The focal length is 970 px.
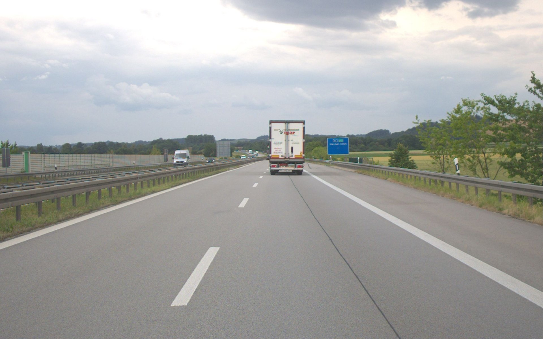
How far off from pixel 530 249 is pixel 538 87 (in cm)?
2547

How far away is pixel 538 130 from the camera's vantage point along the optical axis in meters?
39.0

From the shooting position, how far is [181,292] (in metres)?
10.5

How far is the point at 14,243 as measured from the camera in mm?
16195

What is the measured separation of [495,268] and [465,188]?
976 inches

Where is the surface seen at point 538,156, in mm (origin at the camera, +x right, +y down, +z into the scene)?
(10451, -370, 37602)

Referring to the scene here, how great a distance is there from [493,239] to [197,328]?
1016cm

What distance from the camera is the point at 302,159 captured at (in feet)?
230

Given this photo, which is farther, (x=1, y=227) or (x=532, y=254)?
(x=1, y=227)

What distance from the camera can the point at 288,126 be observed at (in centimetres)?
6993

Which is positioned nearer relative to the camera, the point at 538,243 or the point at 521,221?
the point at 538,243

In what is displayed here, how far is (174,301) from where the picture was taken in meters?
10.1

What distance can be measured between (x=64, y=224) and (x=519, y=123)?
74.1ft

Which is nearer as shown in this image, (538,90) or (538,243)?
(538,243)

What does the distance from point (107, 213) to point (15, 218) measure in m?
2.64

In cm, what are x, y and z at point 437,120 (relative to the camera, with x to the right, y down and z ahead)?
(1302, -353, 7522)

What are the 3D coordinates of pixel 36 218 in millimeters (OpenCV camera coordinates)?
(-5289, 1173, 21975)

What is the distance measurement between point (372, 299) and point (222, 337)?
261 centimetres

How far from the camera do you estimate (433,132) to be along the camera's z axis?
73386mm

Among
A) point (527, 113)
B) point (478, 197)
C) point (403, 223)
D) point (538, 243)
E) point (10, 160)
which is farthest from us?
point (10, 160)

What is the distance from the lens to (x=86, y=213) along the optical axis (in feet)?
78.8

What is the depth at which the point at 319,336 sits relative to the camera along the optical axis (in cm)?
805

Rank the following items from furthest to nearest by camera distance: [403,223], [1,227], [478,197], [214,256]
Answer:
[478,197]
[403,223]
[1,227]
[214,256]
